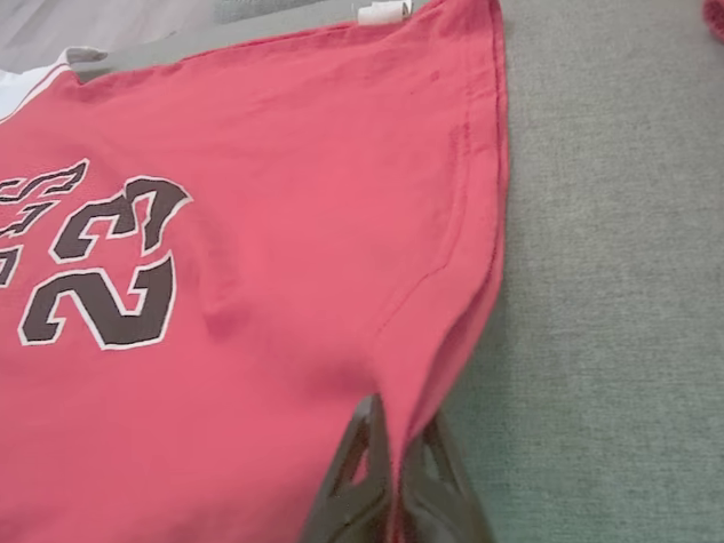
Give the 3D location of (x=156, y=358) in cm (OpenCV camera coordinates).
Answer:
(-7.9, 3.4, 21.8)

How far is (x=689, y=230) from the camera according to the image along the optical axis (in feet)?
0.665

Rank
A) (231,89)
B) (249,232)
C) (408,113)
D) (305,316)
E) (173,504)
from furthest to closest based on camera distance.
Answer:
1. (231,89)
2. (408,113)
3. (249,232)
4. (305,316)
5. (173,504)

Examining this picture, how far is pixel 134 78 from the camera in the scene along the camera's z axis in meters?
0.373

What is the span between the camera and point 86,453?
0.197 meters

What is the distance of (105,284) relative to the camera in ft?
0.840

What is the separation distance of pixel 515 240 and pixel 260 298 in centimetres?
9.9

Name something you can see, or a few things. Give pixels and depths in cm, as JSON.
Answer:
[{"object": "red cloth", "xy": [229, 480], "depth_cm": 16.6}]

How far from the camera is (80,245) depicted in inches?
10.94

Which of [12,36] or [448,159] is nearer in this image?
[448,159]

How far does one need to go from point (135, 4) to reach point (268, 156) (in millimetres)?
1599

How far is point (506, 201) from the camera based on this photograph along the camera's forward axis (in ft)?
0.760

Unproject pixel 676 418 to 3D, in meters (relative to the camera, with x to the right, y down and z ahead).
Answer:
(0.097, 0.045, 0.163)

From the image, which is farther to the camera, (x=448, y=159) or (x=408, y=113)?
(x=408, y=113)

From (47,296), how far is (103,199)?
0.198 feet

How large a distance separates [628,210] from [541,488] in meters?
0.113

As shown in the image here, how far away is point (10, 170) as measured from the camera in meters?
0.343

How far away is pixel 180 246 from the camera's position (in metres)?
0.252
